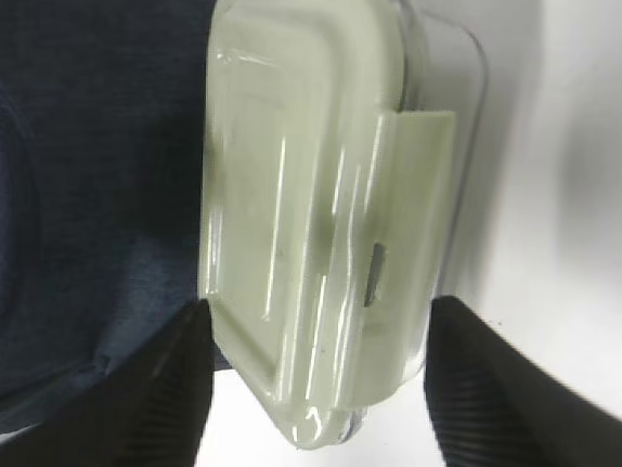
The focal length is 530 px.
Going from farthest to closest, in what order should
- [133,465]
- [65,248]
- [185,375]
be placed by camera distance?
[65,248]
[185,375]
[133,465]

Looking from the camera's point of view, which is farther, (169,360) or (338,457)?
(338,457)

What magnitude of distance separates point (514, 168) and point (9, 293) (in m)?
0.201

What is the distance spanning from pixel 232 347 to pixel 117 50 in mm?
140

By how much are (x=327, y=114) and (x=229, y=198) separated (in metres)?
0.068

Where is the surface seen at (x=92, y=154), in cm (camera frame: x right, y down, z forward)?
(-9.4, -3.4, 23.1)

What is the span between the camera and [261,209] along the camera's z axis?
17.5 centimetres

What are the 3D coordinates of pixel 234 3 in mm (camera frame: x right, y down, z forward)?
(-25, -76, 175)

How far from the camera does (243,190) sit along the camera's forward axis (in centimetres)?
18.4

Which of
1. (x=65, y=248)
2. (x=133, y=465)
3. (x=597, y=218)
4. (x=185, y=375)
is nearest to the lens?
(x=133, y=465)

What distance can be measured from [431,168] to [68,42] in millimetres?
170

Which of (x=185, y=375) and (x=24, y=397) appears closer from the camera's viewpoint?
(x=185, y=375)

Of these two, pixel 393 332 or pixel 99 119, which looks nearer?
pixel 393 332

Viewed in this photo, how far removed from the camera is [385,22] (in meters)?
0.129

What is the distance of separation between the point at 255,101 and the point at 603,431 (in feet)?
0.440

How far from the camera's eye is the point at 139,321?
0.260 metres

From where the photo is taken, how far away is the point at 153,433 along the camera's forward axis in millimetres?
81

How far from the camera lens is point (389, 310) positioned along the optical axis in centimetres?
15.9

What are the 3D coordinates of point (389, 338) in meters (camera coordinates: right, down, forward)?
(0.024, 0.032, 0.163)

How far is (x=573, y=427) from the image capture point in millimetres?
70

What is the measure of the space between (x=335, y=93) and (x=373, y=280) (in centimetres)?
5.3

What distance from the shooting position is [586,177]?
0.140 metres

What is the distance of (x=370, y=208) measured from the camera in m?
0.141
